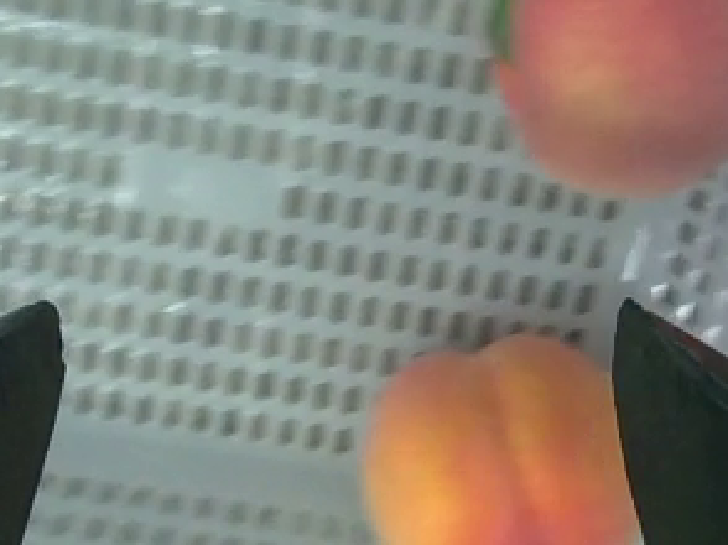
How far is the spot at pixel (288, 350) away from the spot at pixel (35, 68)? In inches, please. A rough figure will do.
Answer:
5 in.
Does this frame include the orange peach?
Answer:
Yes.
